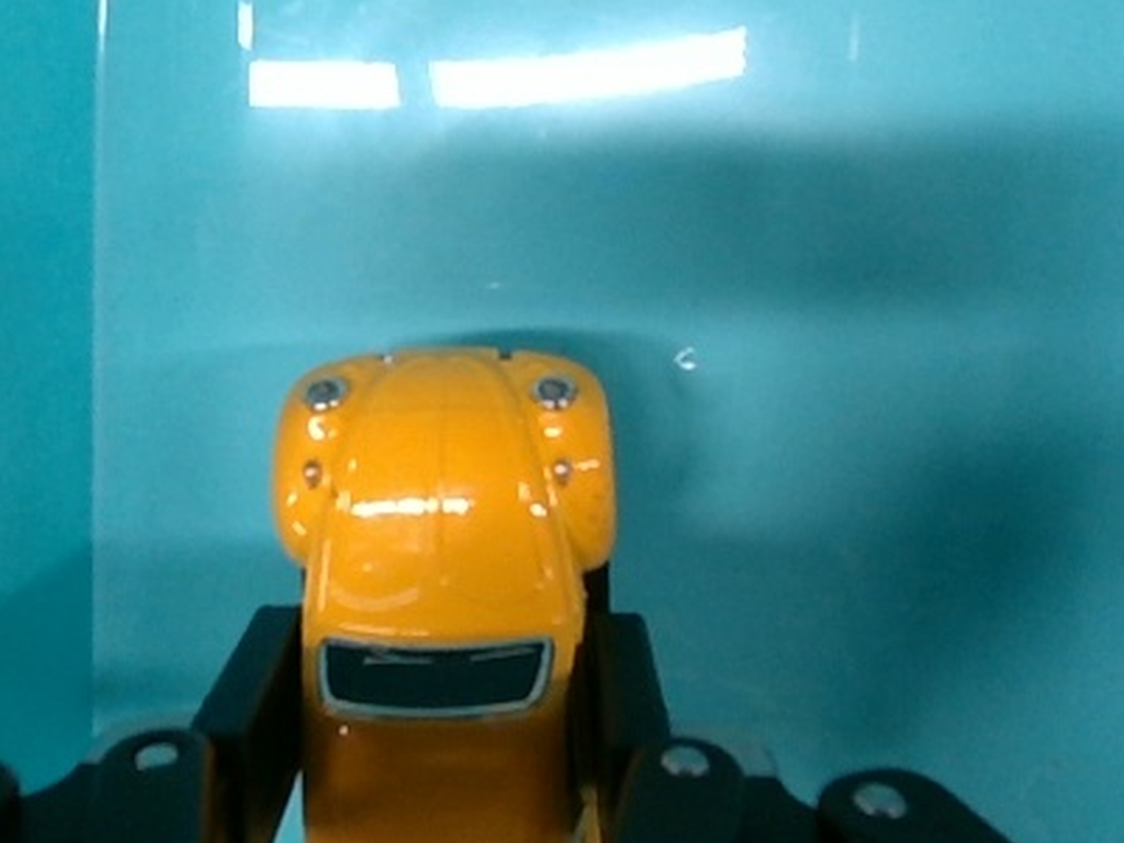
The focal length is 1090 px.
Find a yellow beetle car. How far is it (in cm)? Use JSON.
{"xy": [441, 485], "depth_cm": 14.3}
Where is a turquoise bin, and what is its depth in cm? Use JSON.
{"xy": [847, 29], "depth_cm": 18.2}
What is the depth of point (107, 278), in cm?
20.2
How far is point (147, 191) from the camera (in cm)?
19.8
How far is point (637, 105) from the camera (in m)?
0.19
